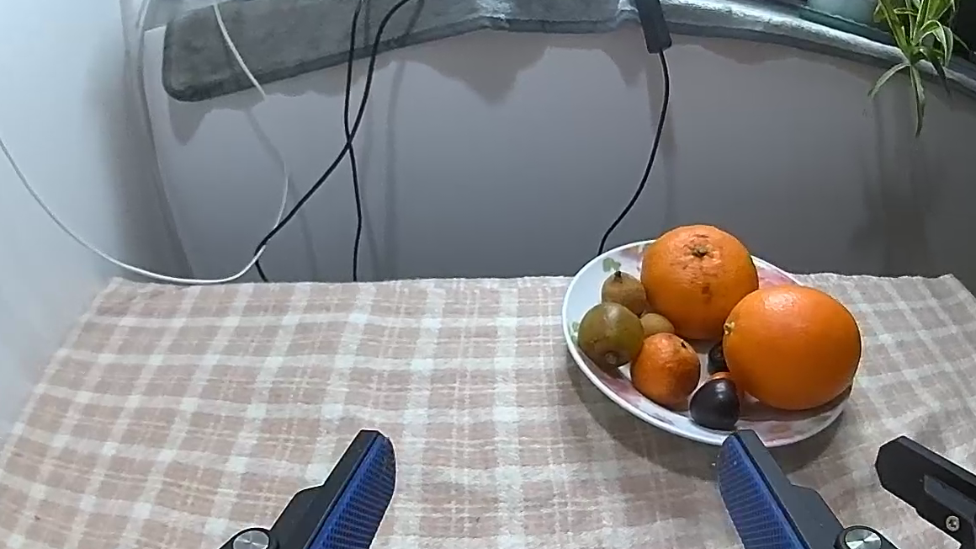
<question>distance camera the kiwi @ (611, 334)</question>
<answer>From the viewpoint of this photo, the kiwi @ (611, 334) is 0.256 metres away.</answer>
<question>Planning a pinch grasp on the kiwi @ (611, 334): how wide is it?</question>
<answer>The kiwi @ (611, 334) has a width of 0.033 metres.</answer>
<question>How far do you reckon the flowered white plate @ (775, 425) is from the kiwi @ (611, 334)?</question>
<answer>The distance separating the flowered white plate @ (775, 425) and the kiwi @ (611, 334) is roughly 0.098 metres.</answer>
